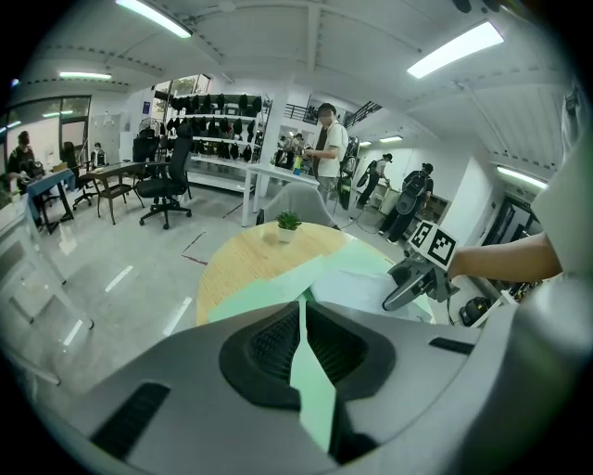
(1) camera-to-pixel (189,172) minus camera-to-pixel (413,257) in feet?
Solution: The depth of pixel (189,172) exceeds that of pixel (413,257) by 8 ft.
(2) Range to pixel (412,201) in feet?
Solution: The camera is separated from pixel (412,201) by 7 ft.
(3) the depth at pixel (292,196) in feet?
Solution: The range from the camera to pixel (292,196) is 3 ft.
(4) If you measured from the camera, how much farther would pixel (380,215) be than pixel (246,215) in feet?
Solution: Behind pixel (246,215), at a greater camera distance, sits pixel (380,215), by 6 ft.
